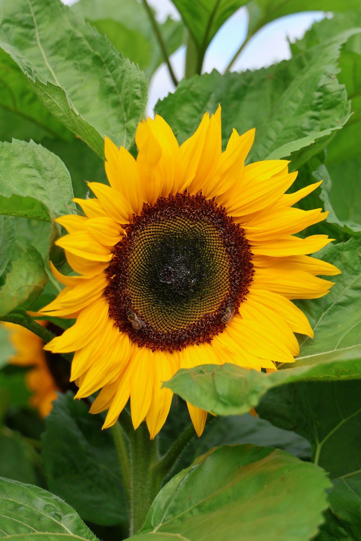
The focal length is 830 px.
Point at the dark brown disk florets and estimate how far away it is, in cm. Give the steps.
Location: (178, 272)
Endpoints: (139, 344), (216, 204)
Size in pixels = sqrt((216 - 139)^2 + (344 - 204)^2) = 160 px
Real size: about 11.0 cm
Distance = focal length * real size / size in pixels = 830 * 11.0 / 160 = 57.1 cm
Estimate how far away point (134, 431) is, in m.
0.567
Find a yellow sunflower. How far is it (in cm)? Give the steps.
Location: (184, 267)
Endpoints: (92, 410), (251, 132)
Size in pixels = sqrt((251 - 92)^2 + (410 - 132)^2) = 320 px
Real size: about 21.2 cm
Distance = focal length * real size / size in pixels = 830 * 21.2 / 320 = 55.0 cm
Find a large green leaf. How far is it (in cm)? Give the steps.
Location: (269, 103)
Endpoints: (156, 111), (344, 97)
Size in pixels = sqrt((344 - 156)^2 + (111 - 97)^2) = 189 px
Real size: about 13.9 cm
Distance = focal length * real size / size in pixels = 830 * 13.9 / 189 = 61.0 cm
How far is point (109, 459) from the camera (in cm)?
71.0
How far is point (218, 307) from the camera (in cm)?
57.8
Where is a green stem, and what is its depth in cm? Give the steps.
Location: (143, 476)
Endpoints: (135, 533), (145, 423)
Size in pixels = sqrt((145 - 135)^2 + (533 - 423)^2) = 110 px
Real size: about 7.6 cm
Distance = focal length * real size / size in pixels = 830 * 7.6 / 110 = 57.3 cm
